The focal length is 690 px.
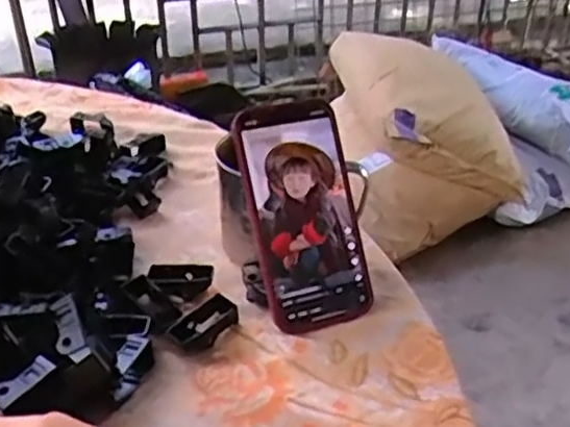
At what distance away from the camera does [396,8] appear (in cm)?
162.1

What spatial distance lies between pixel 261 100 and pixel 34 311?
160.0 cm

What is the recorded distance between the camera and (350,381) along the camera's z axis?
0.449 meters

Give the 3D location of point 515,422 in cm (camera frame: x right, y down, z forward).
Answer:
(45.5, 41.3, 134.6)

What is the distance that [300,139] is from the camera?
0.482 metres

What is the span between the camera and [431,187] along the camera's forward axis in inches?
62.33

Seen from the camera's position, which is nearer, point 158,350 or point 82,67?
point 158,350

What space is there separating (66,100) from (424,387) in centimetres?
53.5

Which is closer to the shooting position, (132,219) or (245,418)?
(245,418)

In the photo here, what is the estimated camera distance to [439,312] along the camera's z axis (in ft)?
5.379

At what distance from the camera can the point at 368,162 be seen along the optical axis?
1.665 meters

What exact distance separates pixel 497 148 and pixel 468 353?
43.4 centimetres

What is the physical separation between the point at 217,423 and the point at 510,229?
4.738ft

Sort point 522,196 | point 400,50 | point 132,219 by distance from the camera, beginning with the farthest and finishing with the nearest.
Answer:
point 522,196, point 400,50, point 132,219

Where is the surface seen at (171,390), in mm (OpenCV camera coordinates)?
(-72, 113, 440)

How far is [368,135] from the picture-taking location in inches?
62.62

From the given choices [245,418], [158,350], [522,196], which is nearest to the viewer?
[245,418]

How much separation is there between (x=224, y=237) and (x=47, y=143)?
20.4cm

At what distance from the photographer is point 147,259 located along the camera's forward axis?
552 mm

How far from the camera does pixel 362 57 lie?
1.460 metres

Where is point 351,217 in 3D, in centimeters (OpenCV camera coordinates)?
(4.7, 0.3, 48.5)

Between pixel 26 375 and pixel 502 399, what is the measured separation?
46.09 inches

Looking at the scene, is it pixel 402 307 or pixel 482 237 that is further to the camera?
pixel 482 237
